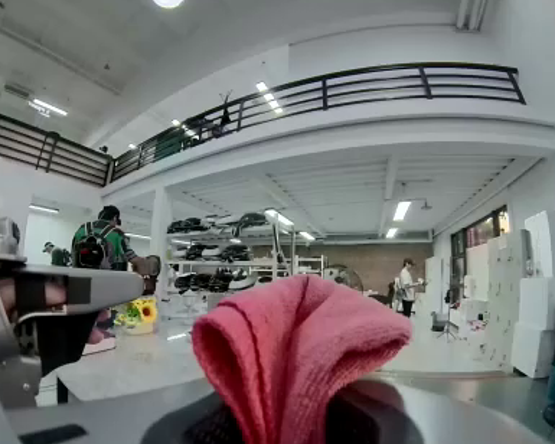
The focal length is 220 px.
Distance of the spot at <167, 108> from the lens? 4.77 m.
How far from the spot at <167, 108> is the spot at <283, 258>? 4.74 m.
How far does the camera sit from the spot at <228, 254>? 2.75 m.
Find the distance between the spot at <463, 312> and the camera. 3.35 m.
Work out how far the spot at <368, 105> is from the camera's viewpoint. 2.24 m.
